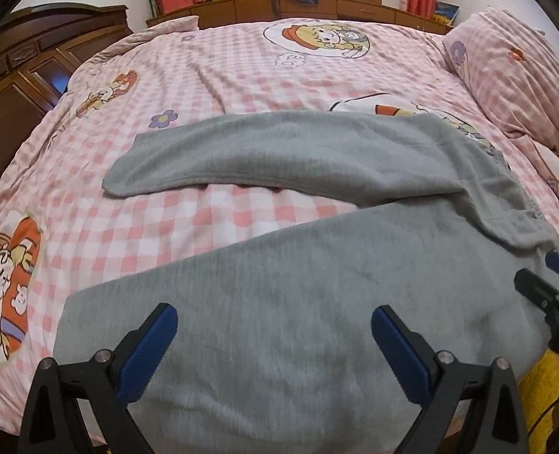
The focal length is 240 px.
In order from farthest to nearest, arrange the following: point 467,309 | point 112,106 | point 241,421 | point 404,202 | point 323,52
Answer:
point 323,52, point 112,106, point 404,202, point 467,309, point 241,421

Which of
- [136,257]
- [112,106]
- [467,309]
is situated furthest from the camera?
[112,106]

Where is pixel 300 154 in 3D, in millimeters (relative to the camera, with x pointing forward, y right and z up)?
(218, 20, 70)

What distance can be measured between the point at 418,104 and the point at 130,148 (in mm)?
508

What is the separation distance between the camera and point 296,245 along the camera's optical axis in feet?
0.568

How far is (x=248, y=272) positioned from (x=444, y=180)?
0.660 ft

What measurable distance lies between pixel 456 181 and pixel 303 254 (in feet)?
0.571

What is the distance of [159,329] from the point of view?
0.269 ft

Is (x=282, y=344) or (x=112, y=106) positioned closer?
(x=282, y=344)

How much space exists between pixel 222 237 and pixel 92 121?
19.53 inches

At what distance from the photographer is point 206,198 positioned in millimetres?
207

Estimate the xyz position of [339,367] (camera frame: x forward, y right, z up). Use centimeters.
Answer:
(12.5, 3.8, -8.7)

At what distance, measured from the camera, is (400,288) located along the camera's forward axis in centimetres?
15.2

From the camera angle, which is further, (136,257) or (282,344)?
(136,257)

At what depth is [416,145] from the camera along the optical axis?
0.872 ft

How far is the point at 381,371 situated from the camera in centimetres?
12.0

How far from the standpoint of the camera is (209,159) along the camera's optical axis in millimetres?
224

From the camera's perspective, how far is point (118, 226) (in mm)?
201

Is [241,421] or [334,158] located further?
[334,158]

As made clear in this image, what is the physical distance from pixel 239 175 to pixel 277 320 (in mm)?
137

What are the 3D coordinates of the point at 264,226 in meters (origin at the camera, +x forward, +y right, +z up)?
(0.190, -0.012, 0.001)

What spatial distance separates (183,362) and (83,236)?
184mm

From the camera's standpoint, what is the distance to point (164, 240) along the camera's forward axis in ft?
0.612
